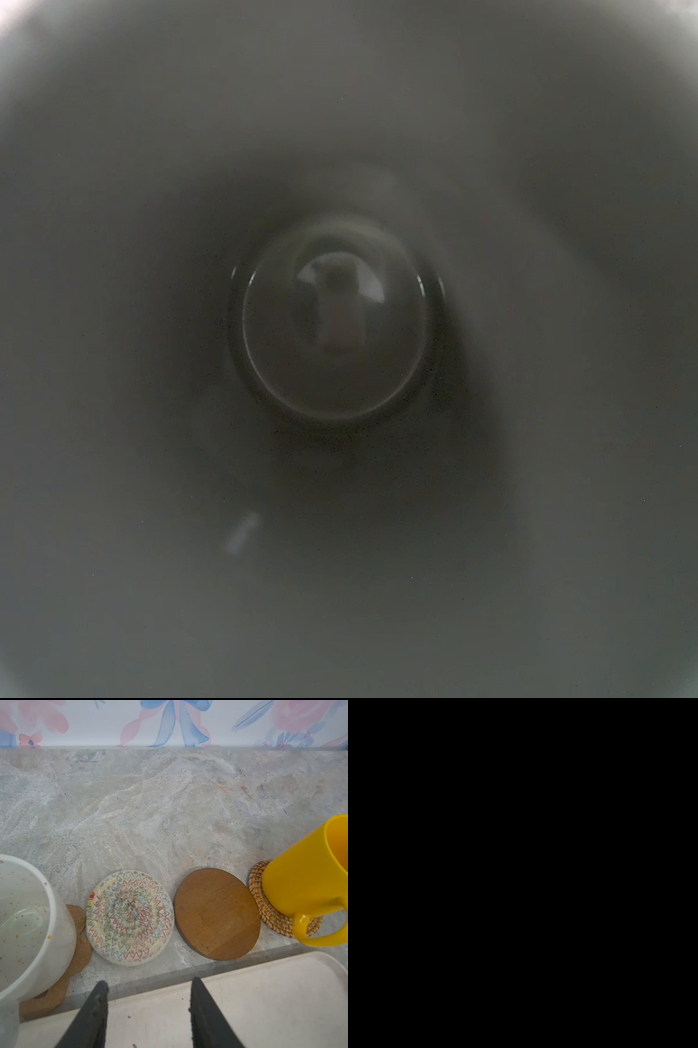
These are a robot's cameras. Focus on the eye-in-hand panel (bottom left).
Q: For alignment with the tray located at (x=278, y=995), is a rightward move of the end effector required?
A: Yes
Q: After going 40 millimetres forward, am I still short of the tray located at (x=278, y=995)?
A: Yes
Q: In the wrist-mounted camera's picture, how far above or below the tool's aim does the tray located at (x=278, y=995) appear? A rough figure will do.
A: 118 millimetres down
